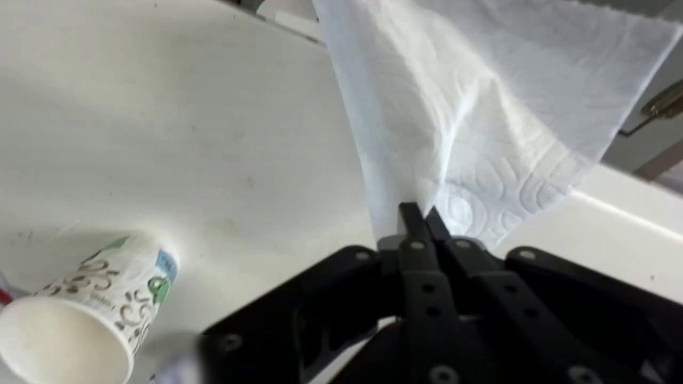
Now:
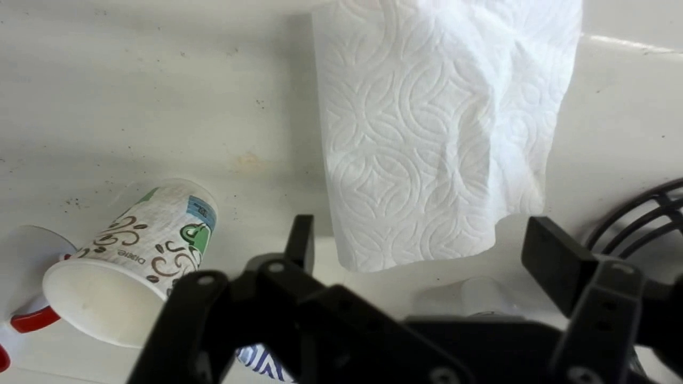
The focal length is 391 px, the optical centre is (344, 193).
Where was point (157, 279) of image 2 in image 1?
[123, 327]
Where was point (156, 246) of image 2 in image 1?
[125, 294]
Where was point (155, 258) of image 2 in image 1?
[123, 305]
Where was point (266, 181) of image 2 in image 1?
[235, 247]
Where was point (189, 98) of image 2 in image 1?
[186, 163]
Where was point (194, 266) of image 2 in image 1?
[152, 319]
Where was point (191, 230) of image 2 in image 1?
[156, 283]
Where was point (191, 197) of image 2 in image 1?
[160, 251]
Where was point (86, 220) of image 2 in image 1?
[33, 254]
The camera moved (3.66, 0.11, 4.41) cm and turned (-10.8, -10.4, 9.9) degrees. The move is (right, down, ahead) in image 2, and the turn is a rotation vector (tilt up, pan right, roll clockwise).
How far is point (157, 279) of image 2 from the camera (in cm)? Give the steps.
In image 1: (123, 327)
Lens distortion: small
Without the rotation = (123, 327) rotated by (10.8, 10.4, -9.9) degrees = (233, 268)
Parallax in x = 233 - 157 = 76 px
Pixels from centre = 233 - 344 = -111 px
Depth = (focal length * move right - pixels from centre * move ahead) / parallax = (391 * 3.66 - (-111) * 4.41) / 76 = (1431.06 - (-489.51)) / 76 = 1920.57 / 76 = 25.3 cm
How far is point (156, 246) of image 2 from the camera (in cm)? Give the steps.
In image 1: (125, 294)
Lens distortion: small
Without the rotation = (125, 294) rotated by (10.8, 10.4, -9.9) degrees = (228, 240)
Parallax in x = 228 - 156 = 72 px
Pixels from centre = 228 - 344 = -116 px
Depth = (focal length * move right - pixels from centre * move ahead) / parallax = (391 * 3.66 - (-116) * 4.41) / 72 = (1431.06 - (-511.56)) / 72 = 1942.62 / 72 = 27.0 cm
